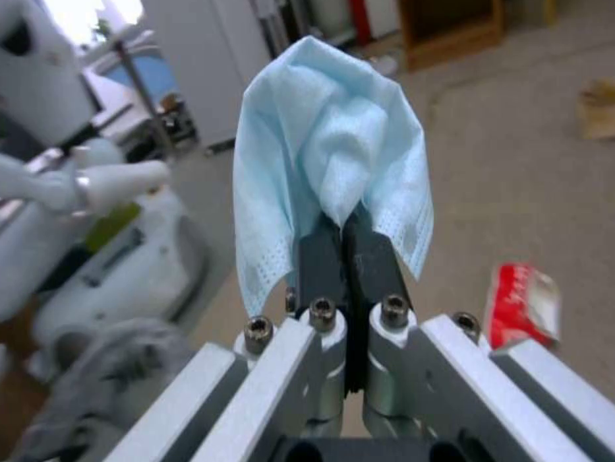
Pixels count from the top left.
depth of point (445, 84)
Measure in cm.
137.0
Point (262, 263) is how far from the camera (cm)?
12.3
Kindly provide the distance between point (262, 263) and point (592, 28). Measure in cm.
154.1
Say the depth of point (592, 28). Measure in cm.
113.2
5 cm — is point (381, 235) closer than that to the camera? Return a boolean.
False
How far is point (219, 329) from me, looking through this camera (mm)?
979
